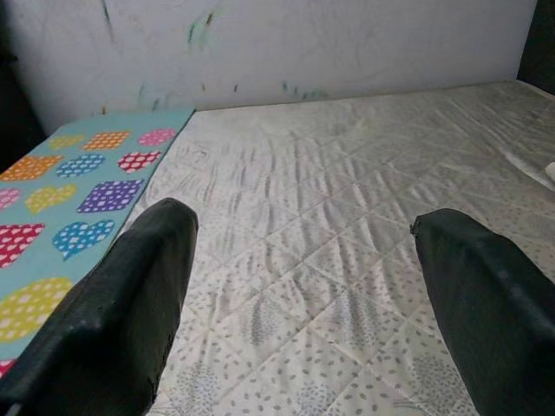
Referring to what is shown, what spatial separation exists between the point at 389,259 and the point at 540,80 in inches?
39.44

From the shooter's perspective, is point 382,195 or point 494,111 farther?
point 494,111

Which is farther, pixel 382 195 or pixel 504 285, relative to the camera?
pixel 382 195

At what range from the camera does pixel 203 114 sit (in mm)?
1317

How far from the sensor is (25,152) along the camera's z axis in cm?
130.8

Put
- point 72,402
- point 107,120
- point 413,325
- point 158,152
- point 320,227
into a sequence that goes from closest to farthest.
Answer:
point 72,402 → point 413,325 → point 320,227 → point 158,152 → point 107,120

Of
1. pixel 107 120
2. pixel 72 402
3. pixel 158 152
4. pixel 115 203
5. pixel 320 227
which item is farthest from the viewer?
pixel 107 120

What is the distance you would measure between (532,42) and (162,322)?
4.976 feet

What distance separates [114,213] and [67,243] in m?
0.12

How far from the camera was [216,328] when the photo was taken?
530mm

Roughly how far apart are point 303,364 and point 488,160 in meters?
0.69

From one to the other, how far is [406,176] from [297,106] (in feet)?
1.95

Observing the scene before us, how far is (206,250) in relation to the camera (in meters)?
0.68

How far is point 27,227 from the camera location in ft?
2.66

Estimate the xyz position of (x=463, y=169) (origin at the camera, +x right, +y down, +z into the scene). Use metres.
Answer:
(0.438, -0.084, 0.833)

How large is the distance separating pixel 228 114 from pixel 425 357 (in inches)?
41.44

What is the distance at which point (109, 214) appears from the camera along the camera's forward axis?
0.82 metres

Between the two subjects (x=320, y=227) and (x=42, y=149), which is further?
(x=42, y=149)

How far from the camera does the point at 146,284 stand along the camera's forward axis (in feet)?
0.21

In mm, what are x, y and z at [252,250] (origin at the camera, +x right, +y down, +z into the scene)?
(-48, 85, 665)

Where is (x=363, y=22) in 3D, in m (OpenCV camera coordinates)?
(0.294, -0.627, 1.207)

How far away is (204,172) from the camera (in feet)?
3.07

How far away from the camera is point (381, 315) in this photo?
520 millimetres
